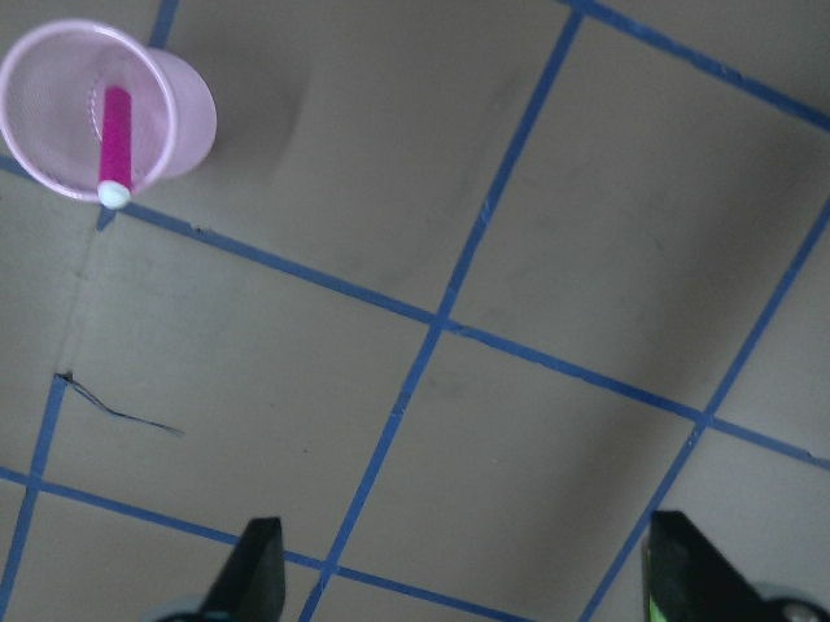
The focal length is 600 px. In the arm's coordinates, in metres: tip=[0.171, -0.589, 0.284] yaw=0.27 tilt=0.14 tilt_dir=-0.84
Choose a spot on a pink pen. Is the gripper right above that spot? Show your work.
Pink pen: at (117, 167)
Spot straight below the gripper: (407, 295)
Error right in the picture ≈ -0.153 m
Error up in the picture ≈ 0.096 m
Picture right, in the arm's axes = (cos(yaw), sin(yaw)) = (cos(0.27), sin(0.27)) = (0.964, 0.267)
Picture up, in the arm's axes = (-sin(yaw), cos(yaw)) = (-0.267, 0.964)
Move = error right × picture right + error up × picture up = -0.153 × (0.964, 0.267) + 0.096 × (-0.267, 0.964) = (-0.173, 0.052) m
New position = tip + move = (0.171, -0.589) + (-0.173, 0.052) = (-0.002, -0.537) m
Length of the move = √((-0.173)² + 0.052²) = 0.181 m
Lined up (within 0.02 m)? 0.181 ≥ 0.02, so no
